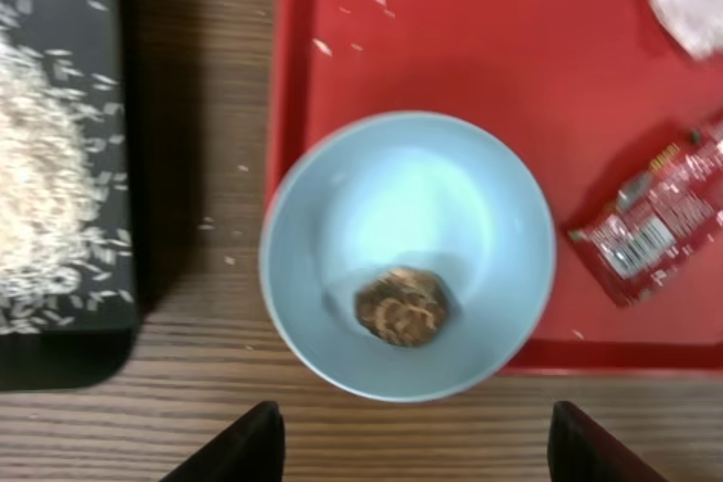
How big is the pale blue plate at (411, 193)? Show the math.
Actual span ≈ 11.9 cm
Edge pixels: (261, 257), (555, 257)
Span in the image = 555 - 261 = 294 px
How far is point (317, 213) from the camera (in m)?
0.22
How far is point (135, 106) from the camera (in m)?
0.21
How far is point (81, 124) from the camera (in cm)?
20.8
